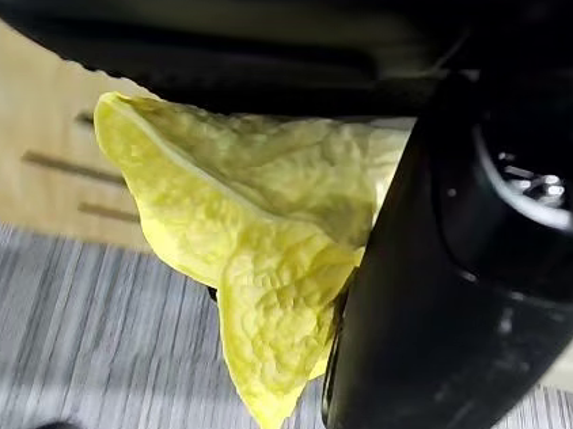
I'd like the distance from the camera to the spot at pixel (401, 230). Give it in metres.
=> 0.061
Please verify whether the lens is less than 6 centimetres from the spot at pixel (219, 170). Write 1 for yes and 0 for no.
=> 0
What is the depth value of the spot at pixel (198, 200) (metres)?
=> 0.092
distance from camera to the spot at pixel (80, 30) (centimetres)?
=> 6.0
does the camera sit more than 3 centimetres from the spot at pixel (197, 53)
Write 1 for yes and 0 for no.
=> 1
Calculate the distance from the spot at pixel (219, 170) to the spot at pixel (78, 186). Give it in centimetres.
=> 38.5
